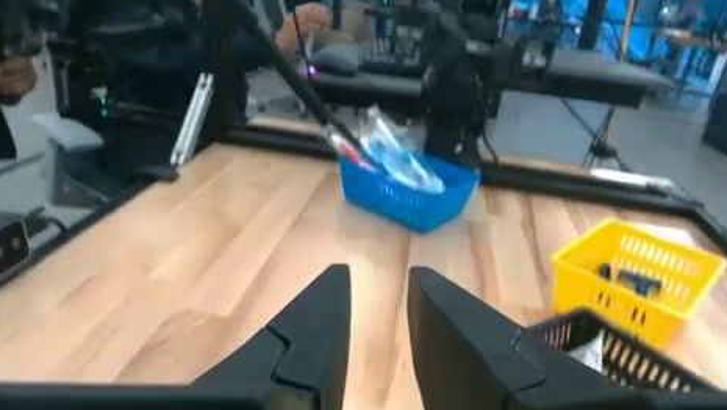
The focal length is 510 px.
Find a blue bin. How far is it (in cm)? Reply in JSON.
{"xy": [410, 207], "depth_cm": 58.4}
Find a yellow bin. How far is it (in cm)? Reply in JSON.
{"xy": [618, 246], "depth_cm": 54.2}
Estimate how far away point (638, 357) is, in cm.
35.1
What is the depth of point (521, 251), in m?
0.58
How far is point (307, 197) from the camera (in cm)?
65.5
